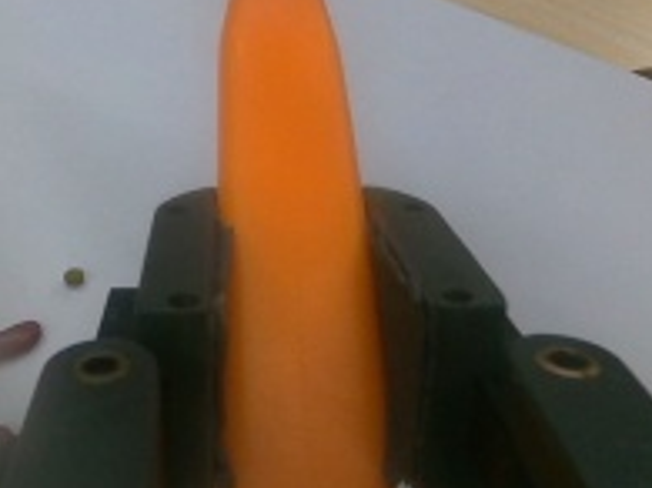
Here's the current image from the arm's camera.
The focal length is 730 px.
Prompt: By how much does the camera's distance to pixel <560, 218> exceed its distance to pixel <459, 419>?
A) 1.2 inches B) 0.6 inches C) 5.9 inches D) 2.7 inches
Response: C

Prompt: pixel <58, 322> further than 20 inches from cam
A) No B) Yes
Response: A

Prompt: how far pixel <412, 125> from pixel <459, 419>
A) 39.1 inches B) 7.0 inches C) 22.0 inches D) 12.4 inches
Response: B

Prompt: distance camera pixel <412, 125>
A) 9.7 inches B) 14.3 inches
Response: A

Prompt: Pixel <412, 71> or pixel <135, 436>: which one is nearer the camera?
A) pixel <412, 71> B) pixel <135, 436>
Response: B

Prompt: What distance is pixel <115, 38> from the camera at?
A) 10.2 inches B) 4.6 inches
Response: A

